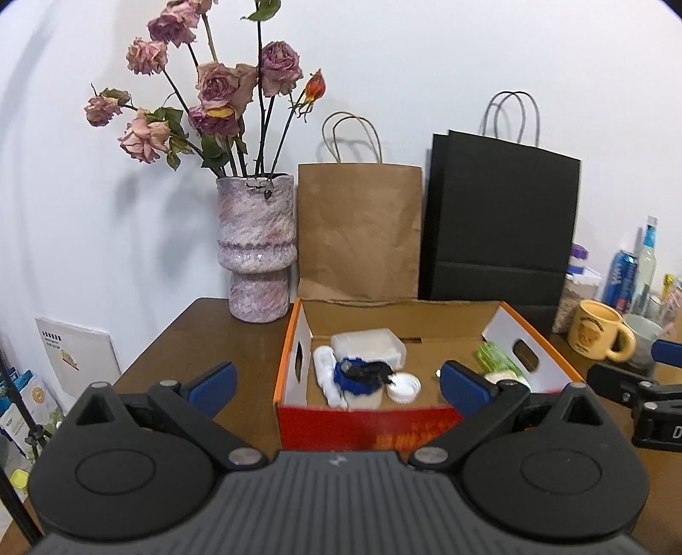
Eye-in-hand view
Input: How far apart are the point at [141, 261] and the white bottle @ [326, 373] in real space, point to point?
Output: 532mm
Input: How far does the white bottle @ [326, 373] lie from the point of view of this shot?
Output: 363mm
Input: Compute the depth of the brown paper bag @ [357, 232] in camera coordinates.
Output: 507mm
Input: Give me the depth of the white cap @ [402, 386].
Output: 357mm
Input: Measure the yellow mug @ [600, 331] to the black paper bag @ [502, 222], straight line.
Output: 263mm
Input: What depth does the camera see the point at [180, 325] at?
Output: 499mm
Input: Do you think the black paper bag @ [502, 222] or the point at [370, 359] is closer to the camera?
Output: the point at [370, 359]
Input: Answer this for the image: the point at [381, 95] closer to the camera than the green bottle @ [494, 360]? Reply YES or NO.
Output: NO
